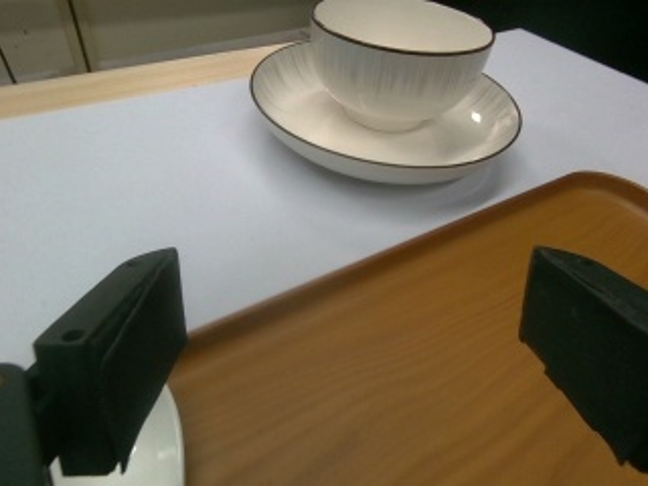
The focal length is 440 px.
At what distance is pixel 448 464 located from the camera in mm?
152

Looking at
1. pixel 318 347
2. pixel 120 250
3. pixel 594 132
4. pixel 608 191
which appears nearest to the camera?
pixel 318 347

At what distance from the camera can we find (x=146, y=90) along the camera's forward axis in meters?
0.371

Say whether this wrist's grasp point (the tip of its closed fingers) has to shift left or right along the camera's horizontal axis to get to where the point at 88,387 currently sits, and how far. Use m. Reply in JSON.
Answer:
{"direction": "left", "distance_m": 0.039}

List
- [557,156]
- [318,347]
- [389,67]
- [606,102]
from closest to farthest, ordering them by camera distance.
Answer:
[318,347], [389,67], [557,156], [606,102]

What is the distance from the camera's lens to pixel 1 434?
5.0 cm

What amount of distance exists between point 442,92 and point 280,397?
0.188 meters

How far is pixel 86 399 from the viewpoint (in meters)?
0.060

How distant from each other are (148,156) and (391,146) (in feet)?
0.507

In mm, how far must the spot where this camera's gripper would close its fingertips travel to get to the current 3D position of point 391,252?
100

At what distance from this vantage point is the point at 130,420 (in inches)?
2.66

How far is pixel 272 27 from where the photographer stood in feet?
5.142

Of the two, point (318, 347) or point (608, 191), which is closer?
point (318, 347)

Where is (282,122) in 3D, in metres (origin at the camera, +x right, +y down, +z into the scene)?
(-0.028, -0.081, 0.293)

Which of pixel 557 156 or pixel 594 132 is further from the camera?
pixel 594 132

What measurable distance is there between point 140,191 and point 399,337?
0.162m

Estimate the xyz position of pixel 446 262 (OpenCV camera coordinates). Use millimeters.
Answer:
(61, 10, 222)

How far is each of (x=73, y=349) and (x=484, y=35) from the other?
303 mm

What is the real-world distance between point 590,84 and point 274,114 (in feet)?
1.038

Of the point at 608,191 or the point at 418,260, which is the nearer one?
the point at 418,260

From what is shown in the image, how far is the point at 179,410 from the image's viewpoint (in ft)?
0.505

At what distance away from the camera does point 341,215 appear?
248mm

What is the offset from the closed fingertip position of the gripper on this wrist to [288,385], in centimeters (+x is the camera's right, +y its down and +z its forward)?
(-1.9, 4.6, 5.2)

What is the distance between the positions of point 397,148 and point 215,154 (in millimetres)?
118

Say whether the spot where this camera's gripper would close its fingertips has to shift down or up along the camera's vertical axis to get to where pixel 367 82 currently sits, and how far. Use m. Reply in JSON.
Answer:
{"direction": "up", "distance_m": 0.100}

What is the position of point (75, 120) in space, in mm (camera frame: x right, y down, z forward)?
(-167, -83, 289)

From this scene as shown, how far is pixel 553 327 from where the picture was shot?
0.269 feet
